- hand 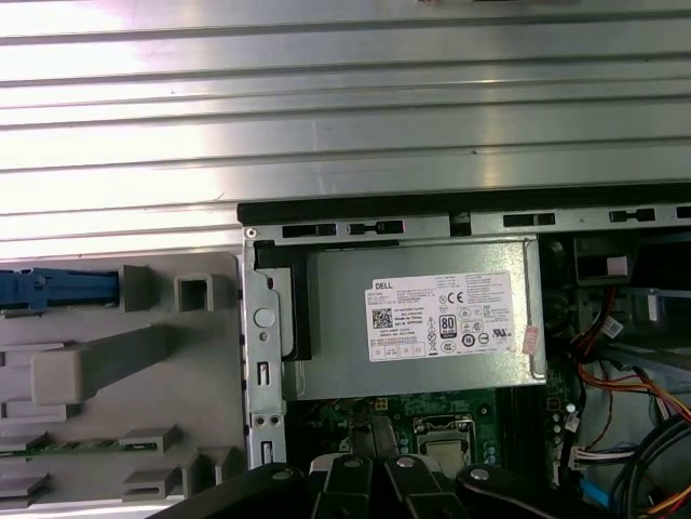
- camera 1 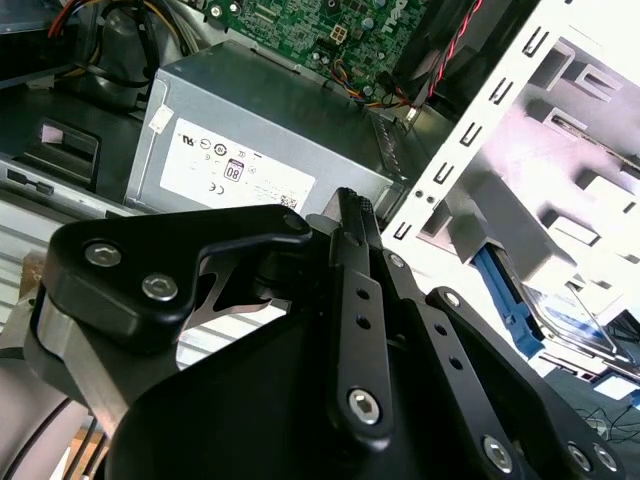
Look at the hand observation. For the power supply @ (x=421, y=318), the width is 76 millimeters.
